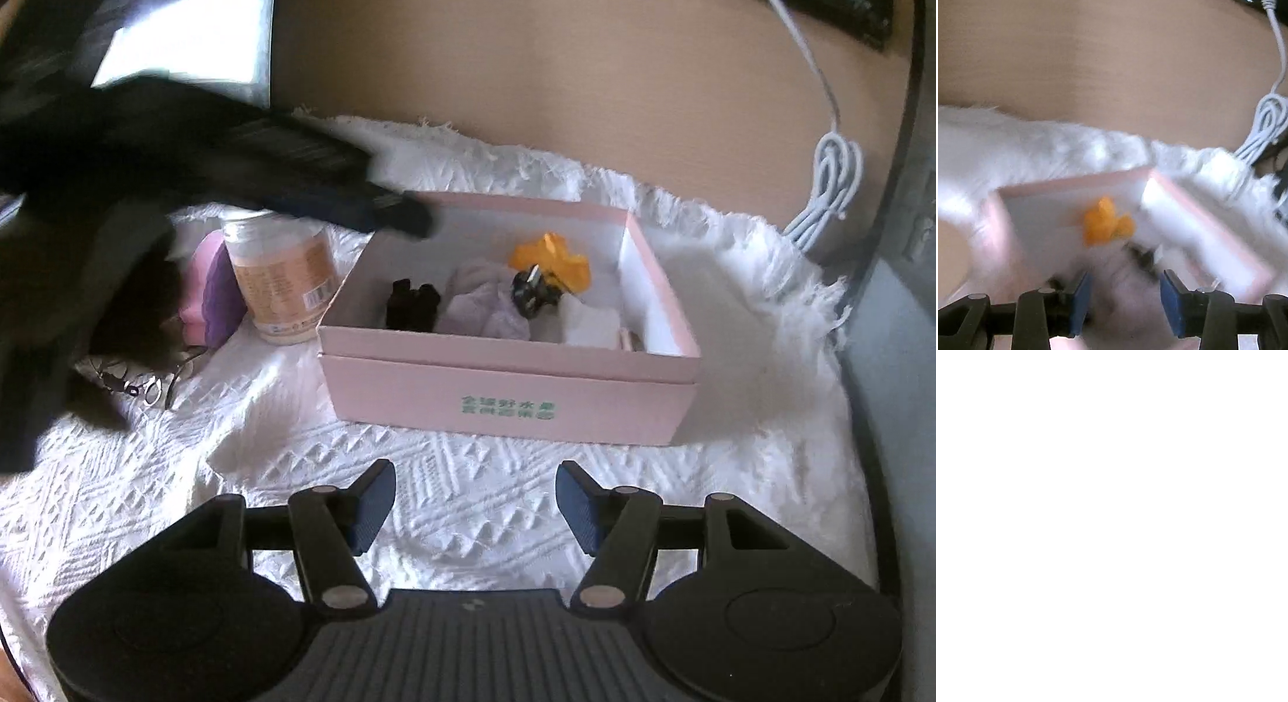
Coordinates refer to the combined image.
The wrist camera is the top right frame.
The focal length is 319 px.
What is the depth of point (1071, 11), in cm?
28.8
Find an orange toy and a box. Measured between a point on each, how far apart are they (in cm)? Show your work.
Orange toy: at (1101, 221), depth ~ 33.1 cm
Box: at (1211, 234), depth ~ 31.2 cm
Difference across the image ~ 11.3 cm
Depth difference = 33.1 - 31.2 = 1.9 cm
Total distance = sqrt(difference across the image**2 + depth difference**2) = sqrt(11.3**2 + 1.9**2) = 11.5 cm
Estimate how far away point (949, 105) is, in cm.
30.2
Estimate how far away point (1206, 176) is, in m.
0.44
